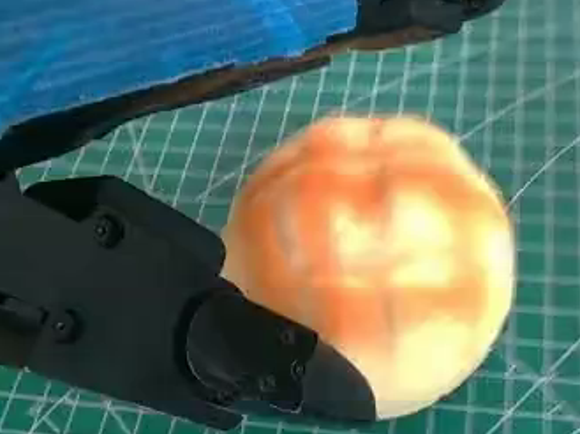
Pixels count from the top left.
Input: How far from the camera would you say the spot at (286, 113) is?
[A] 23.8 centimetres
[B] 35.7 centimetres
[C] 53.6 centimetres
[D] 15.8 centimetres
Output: A
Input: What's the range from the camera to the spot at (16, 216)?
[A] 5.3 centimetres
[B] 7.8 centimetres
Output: B
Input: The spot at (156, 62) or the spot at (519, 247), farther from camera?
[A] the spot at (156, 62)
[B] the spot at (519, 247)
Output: B
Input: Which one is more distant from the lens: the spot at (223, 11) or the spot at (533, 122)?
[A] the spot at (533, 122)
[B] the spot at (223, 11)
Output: A
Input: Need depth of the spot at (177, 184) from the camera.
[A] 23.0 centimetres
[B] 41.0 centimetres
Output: A
